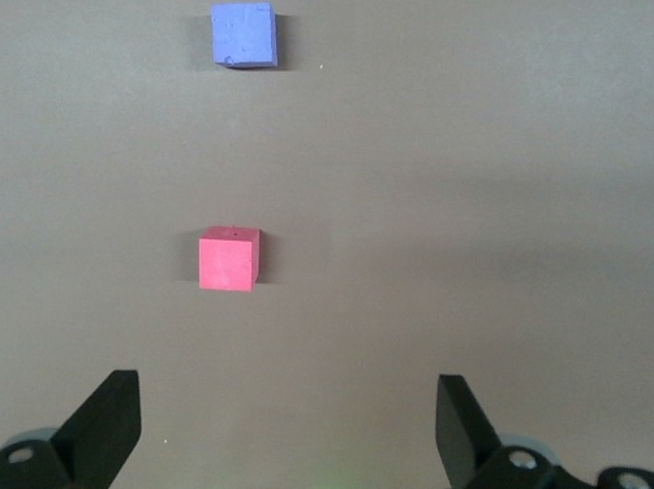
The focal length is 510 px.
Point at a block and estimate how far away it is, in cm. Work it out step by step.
Position in the image: (242, 25)
Edge pixels: (242, 3), (245, 66)
Span in the image = sqrt((245 - 242)^2 + (66 - 3)^2) = 63 px
Actual span: about 6.3 cm
Depth = focal length * actual span / span in the image = 510 * 6.3 / 63 = 51.0 cm
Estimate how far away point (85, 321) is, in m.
0.65
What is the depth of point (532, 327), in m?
0.64
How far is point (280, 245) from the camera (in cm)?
62.2
